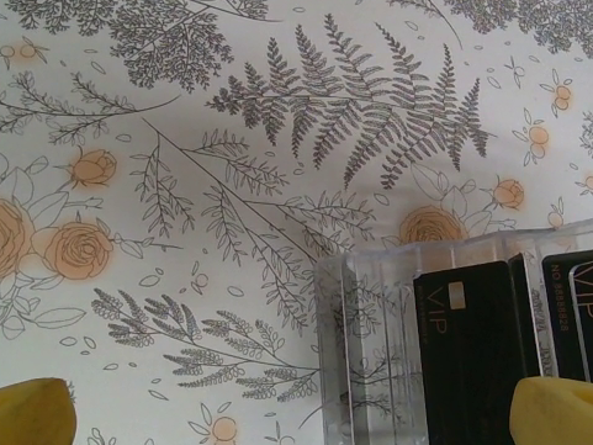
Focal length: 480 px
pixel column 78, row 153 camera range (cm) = 22.8
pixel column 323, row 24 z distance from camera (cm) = 27.0
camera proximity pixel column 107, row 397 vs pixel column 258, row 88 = pixel column 107, row 397
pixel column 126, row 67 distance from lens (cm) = 24.1
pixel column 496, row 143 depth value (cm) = 27.6
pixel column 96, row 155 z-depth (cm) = 22.9
